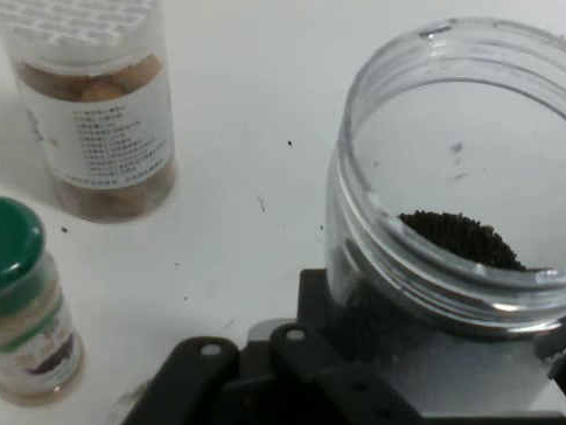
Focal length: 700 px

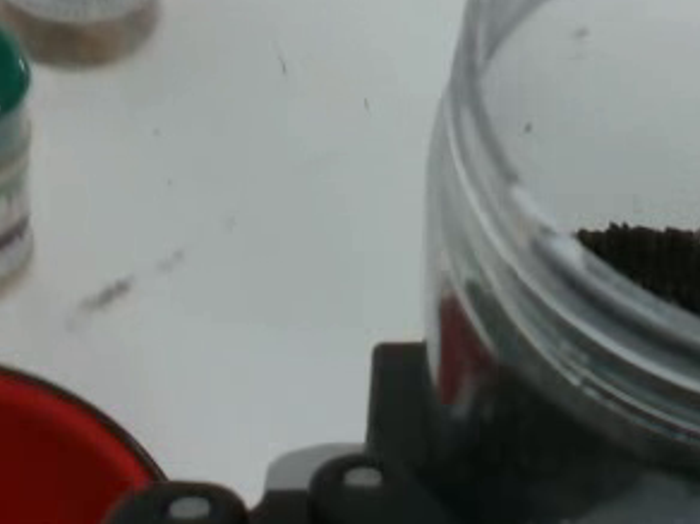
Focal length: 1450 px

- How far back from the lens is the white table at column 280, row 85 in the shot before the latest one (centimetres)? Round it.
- 43 centimeters
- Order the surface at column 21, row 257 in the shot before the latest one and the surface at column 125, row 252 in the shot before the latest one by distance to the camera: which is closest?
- the surface at column 21, row 257 in the shot before the latest one
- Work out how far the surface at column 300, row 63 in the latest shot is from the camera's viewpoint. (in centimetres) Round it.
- 54 centimeters
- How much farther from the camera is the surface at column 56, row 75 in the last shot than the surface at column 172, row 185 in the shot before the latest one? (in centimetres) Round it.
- 14 centimeters
